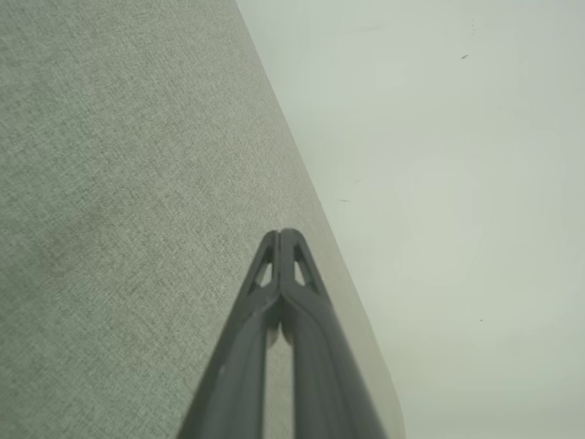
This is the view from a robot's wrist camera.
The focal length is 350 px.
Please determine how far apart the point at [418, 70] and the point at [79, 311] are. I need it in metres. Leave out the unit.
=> 0.572
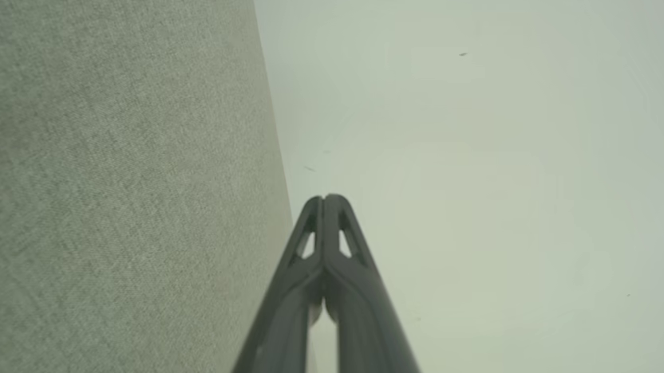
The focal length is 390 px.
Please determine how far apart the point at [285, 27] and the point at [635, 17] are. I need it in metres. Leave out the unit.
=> 0.428
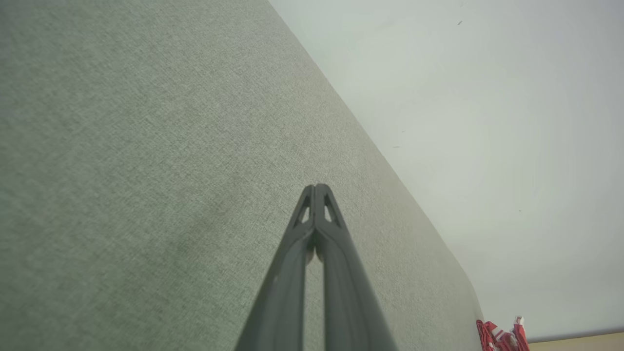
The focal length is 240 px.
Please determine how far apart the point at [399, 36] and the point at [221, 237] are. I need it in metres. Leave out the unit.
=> 0.559
